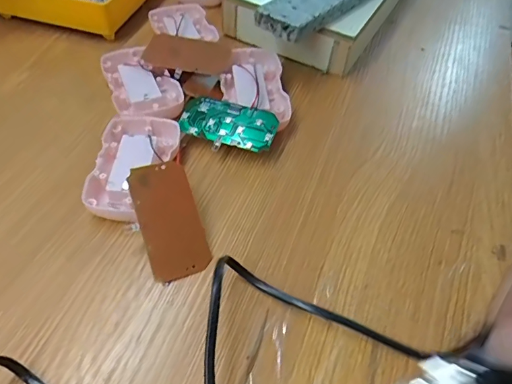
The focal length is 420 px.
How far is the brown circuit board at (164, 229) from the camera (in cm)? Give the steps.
Endpoints: (153, 164), (187, 276)
Real size ≈ 7.4 cm
Apparent size = √((187 - 153)² + (276 - 164)²) = 117 px
Distance from the camera = focal length · real size / apparent size = 420 · 7.4 / 117 = 26.6 cm
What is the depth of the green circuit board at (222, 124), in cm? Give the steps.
Endpoints: (181, 114), (274, 136)
Real size ≈ 7.3 cm
Apparent size = √((274 - 181)² + (136 - 114)²) = 96 px
Distance from the camera = focal length · real size / apparent size = 420 · 7.3 / 96 = 31.9 cm
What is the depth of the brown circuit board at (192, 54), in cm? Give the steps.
Endpoints: (145, 48), (231, 61)
Real size ≈ 7.6 cm
Apparent size = √((231 - 145)² + (61 - 48)²) = 87 px
Distance from the camera = focal length · real size / apparent size = 420 · 7.6 / 87 = 36.7 cm
